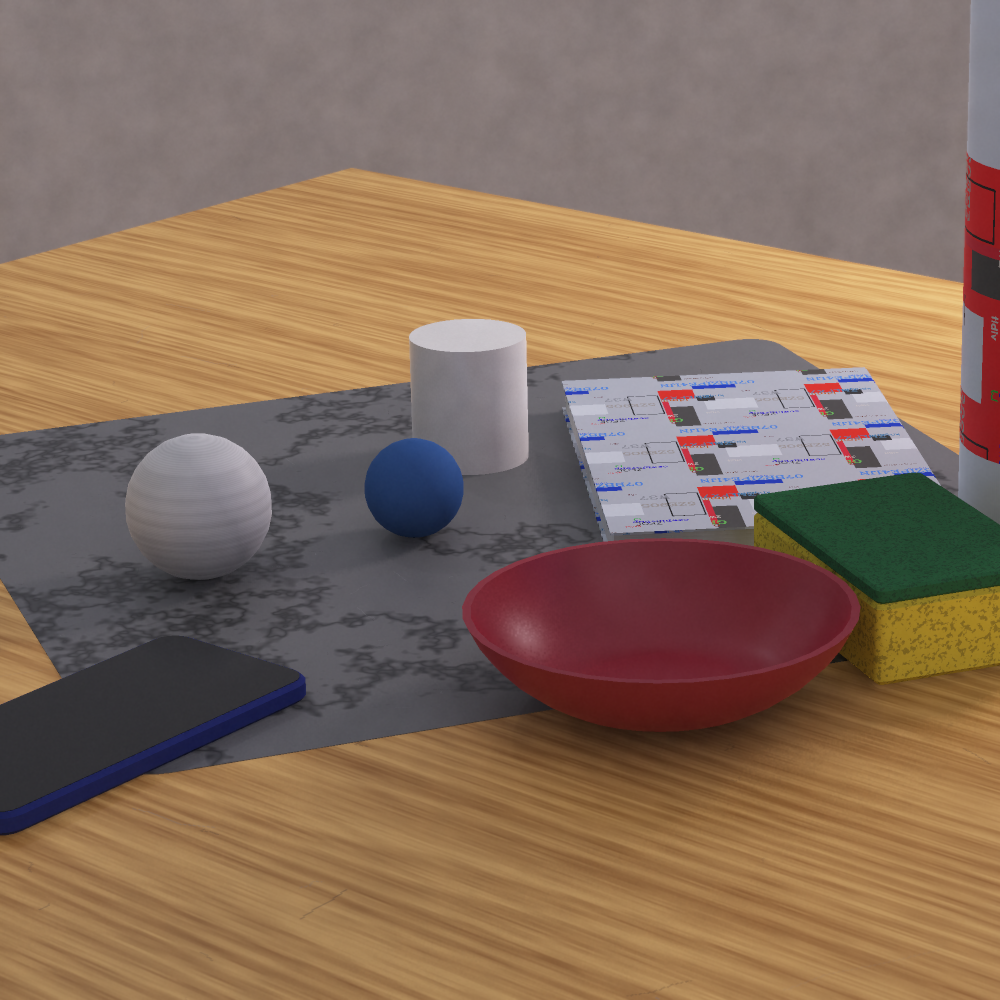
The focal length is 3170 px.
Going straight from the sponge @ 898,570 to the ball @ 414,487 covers 0.22m.
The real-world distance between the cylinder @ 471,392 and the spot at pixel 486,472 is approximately 0.04m.
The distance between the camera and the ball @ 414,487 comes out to 1.25m.
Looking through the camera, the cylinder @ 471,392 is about 1.33m away.
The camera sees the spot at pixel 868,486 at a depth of 1.21m.
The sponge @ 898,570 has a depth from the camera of 1.12m.
